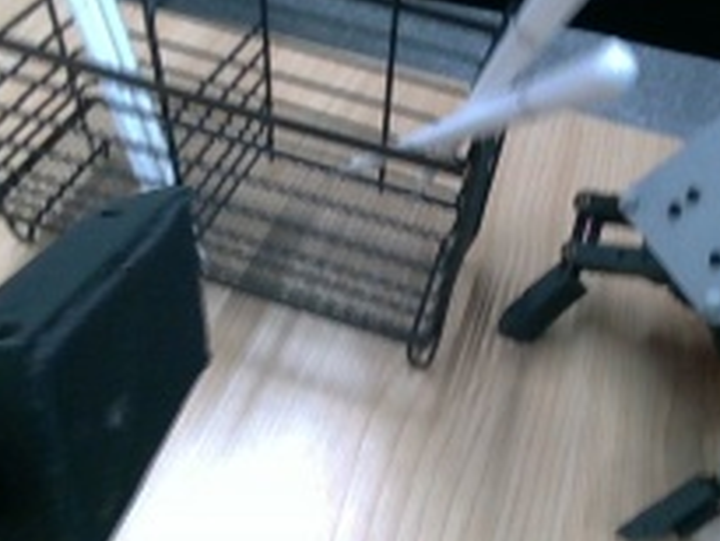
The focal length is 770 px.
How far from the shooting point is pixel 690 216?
0.773 feet

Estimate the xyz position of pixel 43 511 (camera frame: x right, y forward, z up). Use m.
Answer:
(-0.029, 0.077, -0.023)

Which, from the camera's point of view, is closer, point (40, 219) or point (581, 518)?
point (581, 518)

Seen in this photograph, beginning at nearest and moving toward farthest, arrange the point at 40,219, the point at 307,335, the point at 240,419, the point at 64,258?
the point at 64,258
the point at 240,419
the point at 307,335
the point at 40,219

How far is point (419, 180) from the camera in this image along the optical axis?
0.399 m

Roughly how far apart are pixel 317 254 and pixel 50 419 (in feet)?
0.972

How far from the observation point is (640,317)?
0.351 m

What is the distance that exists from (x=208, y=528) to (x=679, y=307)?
231 millimetres

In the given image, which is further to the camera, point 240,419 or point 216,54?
point 216,54

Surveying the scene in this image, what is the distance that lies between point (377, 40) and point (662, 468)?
130.2cm

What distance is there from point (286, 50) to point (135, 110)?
0.177 meters

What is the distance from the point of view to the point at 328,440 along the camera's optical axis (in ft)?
1.023

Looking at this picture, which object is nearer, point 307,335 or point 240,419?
point 240,419

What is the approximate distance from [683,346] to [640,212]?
0.121m

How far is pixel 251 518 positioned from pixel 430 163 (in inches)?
5.87

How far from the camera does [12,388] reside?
71 mm

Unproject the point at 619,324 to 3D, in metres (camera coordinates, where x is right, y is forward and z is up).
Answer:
(0.123, 0.349, -0.026)

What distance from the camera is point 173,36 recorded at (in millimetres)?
476

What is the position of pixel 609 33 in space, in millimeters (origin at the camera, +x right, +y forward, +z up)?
(437, 1279, 416)

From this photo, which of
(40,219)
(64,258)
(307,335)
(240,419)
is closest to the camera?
(64,258)

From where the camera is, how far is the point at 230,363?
0.334 metres

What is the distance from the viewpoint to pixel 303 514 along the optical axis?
0.963 feet

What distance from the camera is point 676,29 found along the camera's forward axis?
4.042ft
